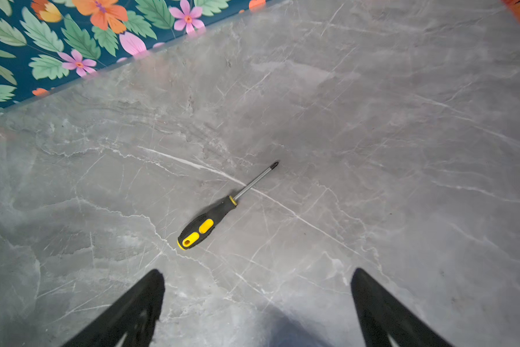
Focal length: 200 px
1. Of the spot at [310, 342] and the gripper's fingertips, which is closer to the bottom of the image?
The spot at [310, 342].
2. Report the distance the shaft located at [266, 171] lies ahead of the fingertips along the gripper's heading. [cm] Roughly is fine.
16
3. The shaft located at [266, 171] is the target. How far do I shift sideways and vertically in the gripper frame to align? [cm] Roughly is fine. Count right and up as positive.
(2, -3)
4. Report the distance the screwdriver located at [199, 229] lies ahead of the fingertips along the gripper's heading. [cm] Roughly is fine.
12
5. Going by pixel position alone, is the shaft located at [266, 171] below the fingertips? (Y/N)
N.
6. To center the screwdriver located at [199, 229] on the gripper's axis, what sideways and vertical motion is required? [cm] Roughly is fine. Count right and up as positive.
(-6, -8)
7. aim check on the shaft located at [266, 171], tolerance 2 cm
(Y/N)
N.
